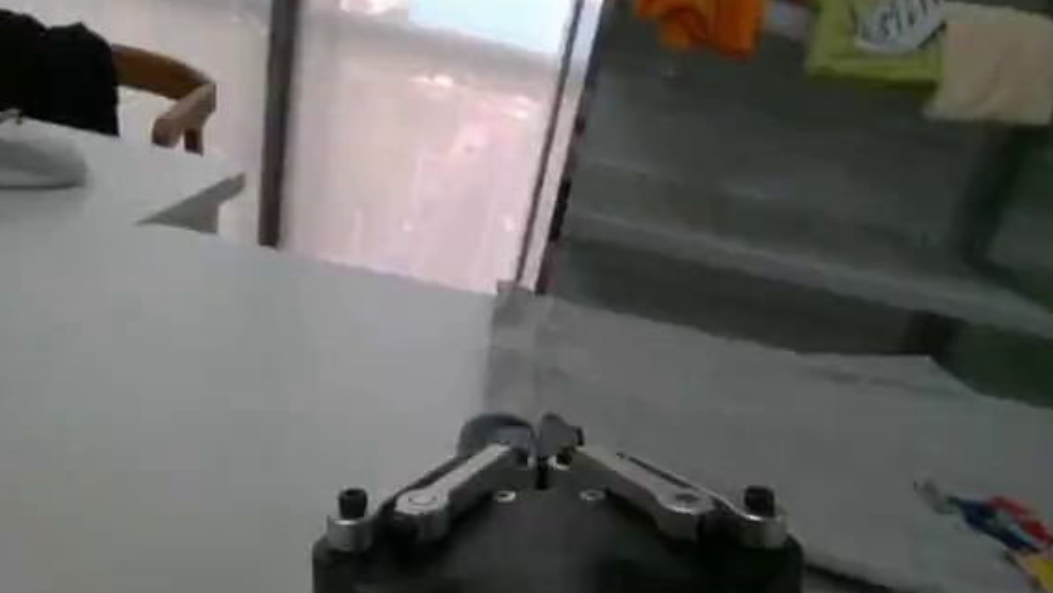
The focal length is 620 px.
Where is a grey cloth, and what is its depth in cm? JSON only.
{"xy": [834, 428], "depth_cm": 39.4}
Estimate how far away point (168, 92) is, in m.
1.416
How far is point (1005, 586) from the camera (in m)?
0.289
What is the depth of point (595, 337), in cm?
44.3
